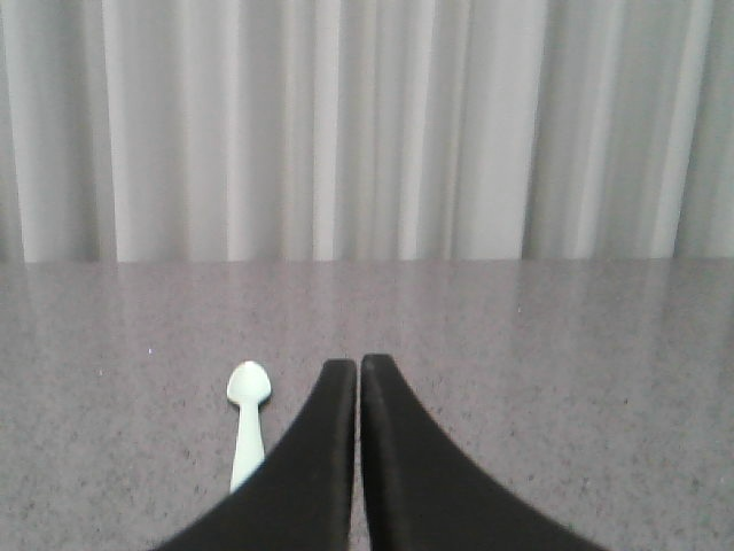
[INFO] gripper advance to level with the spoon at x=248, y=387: 25.4 centimetres
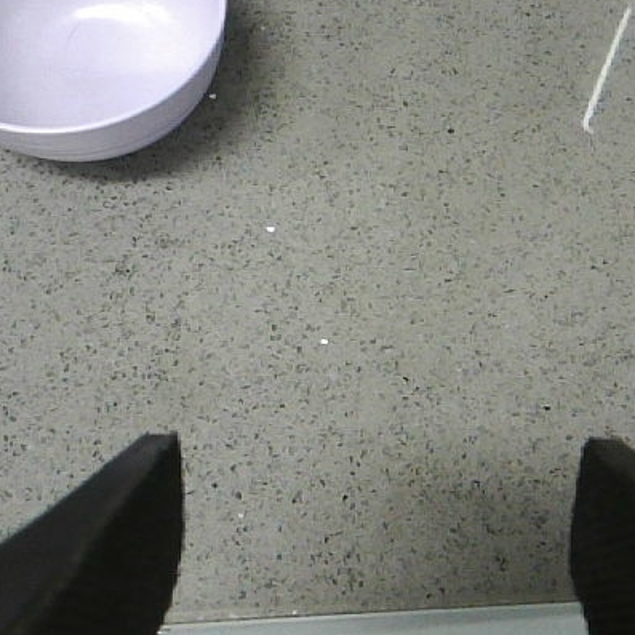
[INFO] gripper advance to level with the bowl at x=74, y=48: 30.2 centimetres
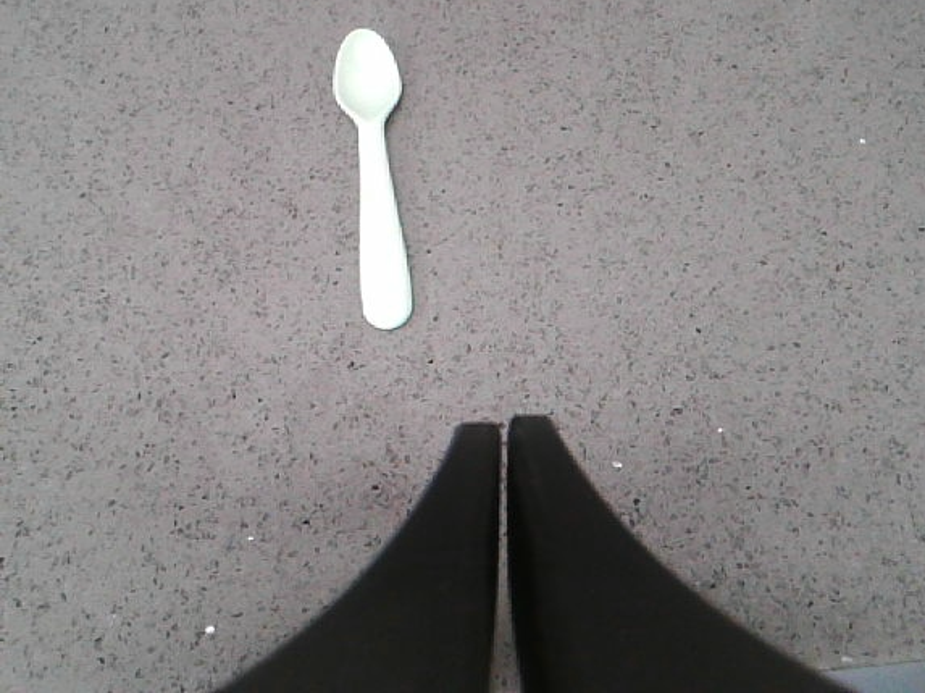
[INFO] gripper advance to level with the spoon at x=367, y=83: 29.3 centimetres
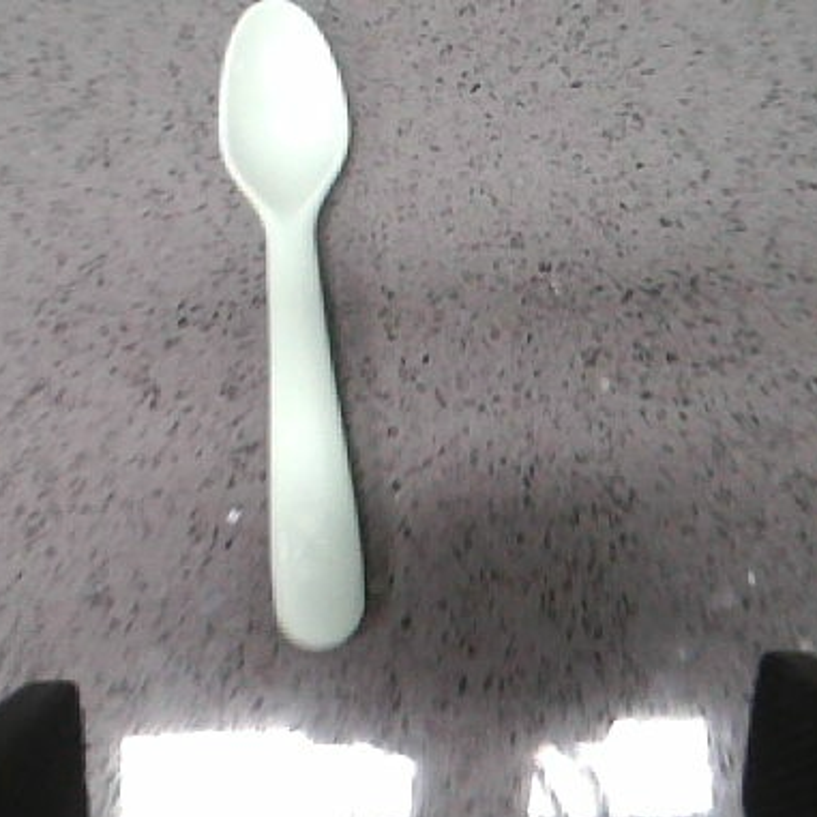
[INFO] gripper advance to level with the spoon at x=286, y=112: 17.6 centimetres
